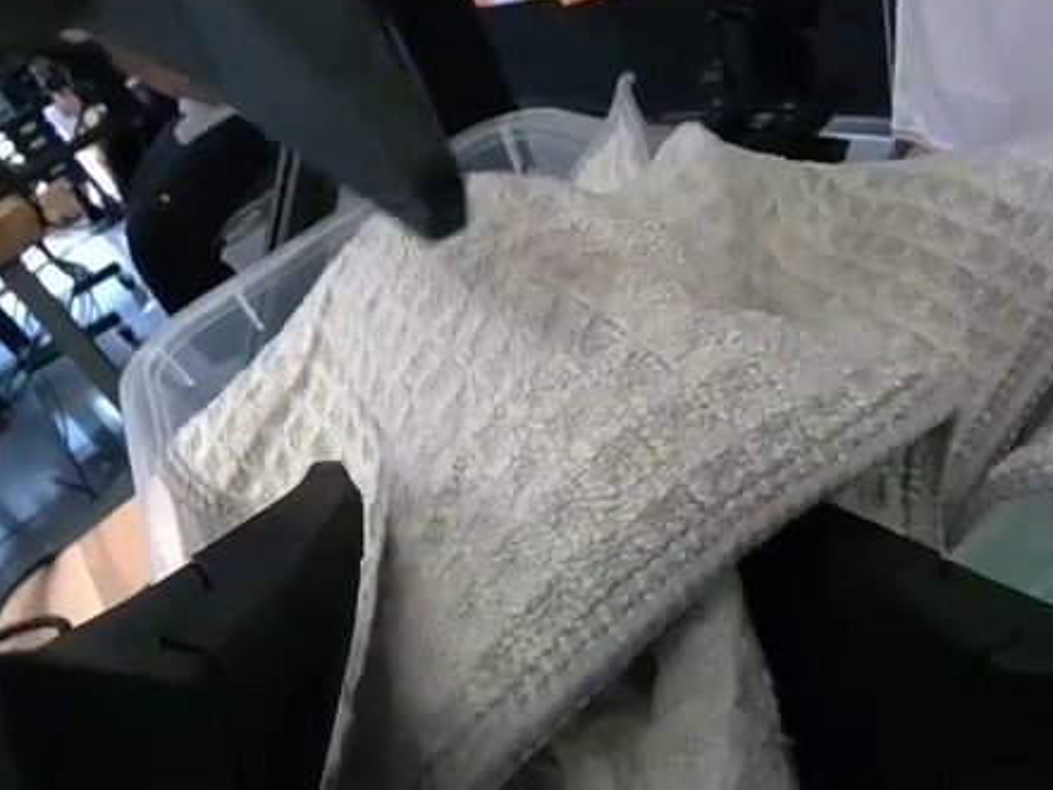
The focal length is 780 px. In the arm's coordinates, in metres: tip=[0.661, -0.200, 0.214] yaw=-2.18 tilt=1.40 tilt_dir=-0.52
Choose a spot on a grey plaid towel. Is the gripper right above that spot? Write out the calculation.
Grey plaid towel: at (650, 409)
Spot straight below the gripper: (534, 503)
Error right in the image ≈ 0.020 m
Error up in the image ≈ -0.007 m (as if seen from straight overhead; perspective puts the point's pixel above the landing spot)
Image right, in the arm's axes = (cos(yaw), sin(yaw)) = (cos(-2.18), sin(-2.18)) = (-0.572, -0.820)
Image up, in the arm's axes = (-sin(yaw), cos(yaw)) = (0.820, -0.572)
Move = error right × image right + error up × image up = 0.020 × (-0.572, -0.820) + (-0.007) × (0.820, -0.572) = (-0.017, -0.012) m
Target = tip + move = (0.661, -0.200) + (-0.017, -0.012) = (0.644, -0.212) m
Length of the move = √((-0.017)² + (-0.012)²) = 0.021 m
Lined up (within 0.02 m)? 0.021 ≥ 0.02, so no
